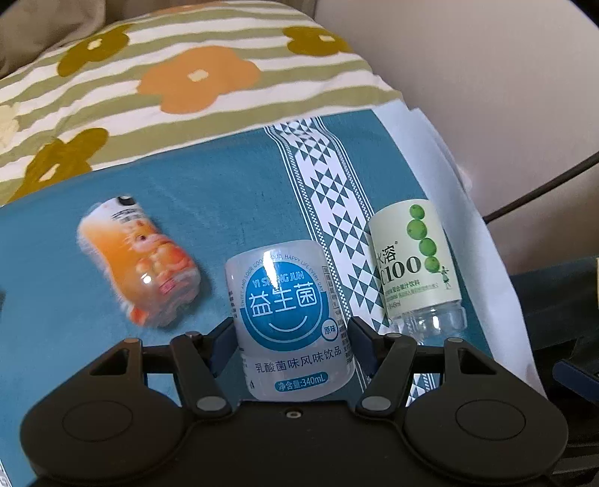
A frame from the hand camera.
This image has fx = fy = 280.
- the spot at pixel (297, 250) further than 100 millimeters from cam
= Yes
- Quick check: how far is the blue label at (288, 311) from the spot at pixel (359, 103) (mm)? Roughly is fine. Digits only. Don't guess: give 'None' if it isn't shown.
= 518
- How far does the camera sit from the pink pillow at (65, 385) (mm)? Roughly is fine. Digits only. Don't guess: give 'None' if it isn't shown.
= None
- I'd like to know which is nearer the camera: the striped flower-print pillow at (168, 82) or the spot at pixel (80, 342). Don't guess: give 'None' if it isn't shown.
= spot at pixel (80, 342)
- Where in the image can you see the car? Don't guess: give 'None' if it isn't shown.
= None
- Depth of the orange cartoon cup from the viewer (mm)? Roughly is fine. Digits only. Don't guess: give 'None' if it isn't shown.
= 148
